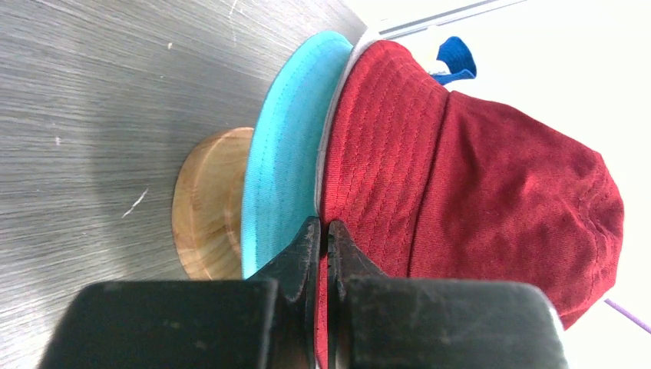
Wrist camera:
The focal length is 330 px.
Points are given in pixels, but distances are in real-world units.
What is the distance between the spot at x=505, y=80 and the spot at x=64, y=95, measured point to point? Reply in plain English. They're about 79.2 cm apart.
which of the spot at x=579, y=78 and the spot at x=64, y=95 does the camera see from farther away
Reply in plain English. The spot at x=579, y=78 is more distant.
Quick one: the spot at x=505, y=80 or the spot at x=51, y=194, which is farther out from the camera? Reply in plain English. The spot at x=505, y=80 is the more distant one.
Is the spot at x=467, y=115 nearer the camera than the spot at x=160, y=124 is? yes
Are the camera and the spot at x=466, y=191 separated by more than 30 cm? no
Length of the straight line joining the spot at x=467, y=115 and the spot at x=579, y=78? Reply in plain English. ~68.7 cm
